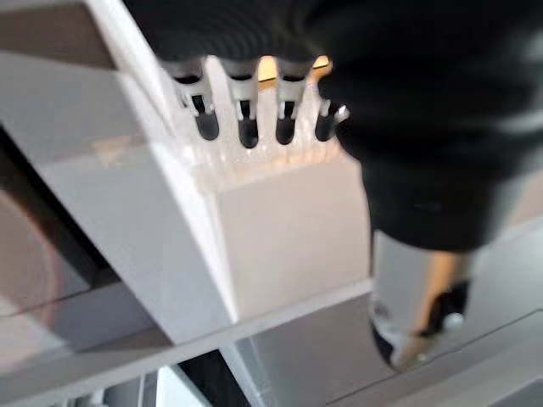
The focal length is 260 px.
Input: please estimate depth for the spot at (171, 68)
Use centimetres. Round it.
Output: approx. 9 centimetres
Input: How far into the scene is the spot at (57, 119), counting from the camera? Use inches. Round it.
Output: approx. 4 inches
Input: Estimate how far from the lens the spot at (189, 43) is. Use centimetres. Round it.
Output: approx. 7 centimetres
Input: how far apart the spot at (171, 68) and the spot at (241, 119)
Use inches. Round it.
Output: approx. 2 inches
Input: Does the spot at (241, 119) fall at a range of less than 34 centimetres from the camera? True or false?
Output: true
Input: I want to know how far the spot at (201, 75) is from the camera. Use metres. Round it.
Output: approx. 0.11 metres
